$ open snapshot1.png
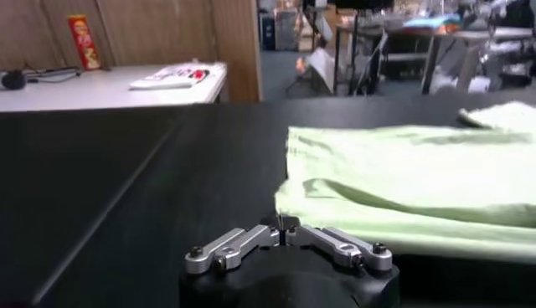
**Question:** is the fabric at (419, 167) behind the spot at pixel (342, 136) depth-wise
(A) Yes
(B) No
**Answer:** B

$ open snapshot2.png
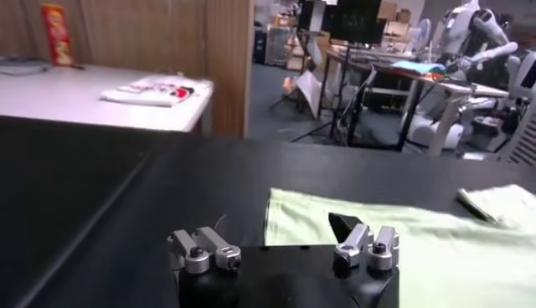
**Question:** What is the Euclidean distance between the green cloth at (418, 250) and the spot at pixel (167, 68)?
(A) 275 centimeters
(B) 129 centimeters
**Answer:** B

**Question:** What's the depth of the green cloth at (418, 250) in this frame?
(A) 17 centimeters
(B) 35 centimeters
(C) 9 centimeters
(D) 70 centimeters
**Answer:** B

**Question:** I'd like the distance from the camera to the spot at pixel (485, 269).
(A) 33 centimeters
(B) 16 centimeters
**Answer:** A

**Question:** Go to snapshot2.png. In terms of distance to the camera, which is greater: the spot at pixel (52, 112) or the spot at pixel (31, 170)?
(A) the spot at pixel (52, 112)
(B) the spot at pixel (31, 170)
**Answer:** A

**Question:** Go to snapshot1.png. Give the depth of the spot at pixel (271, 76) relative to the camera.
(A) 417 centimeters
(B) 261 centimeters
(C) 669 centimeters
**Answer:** A

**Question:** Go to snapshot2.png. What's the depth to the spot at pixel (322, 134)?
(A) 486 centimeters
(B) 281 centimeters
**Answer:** B

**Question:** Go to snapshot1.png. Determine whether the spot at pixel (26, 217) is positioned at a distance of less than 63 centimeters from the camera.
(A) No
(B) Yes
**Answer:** B

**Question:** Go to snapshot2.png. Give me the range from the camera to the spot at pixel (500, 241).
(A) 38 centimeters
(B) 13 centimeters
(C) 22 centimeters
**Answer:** A

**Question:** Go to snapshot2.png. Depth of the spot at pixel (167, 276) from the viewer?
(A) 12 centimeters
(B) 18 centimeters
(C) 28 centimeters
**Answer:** C

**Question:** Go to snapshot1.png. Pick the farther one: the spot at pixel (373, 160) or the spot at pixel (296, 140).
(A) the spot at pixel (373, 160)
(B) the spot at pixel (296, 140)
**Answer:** B

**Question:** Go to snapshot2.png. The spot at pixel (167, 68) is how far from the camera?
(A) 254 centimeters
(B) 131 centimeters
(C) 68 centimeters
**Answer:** B

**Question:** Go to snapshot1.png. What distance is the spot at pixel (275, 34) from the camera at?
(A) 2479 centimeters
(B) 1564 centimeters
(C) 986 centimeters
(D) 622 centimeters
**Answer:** D

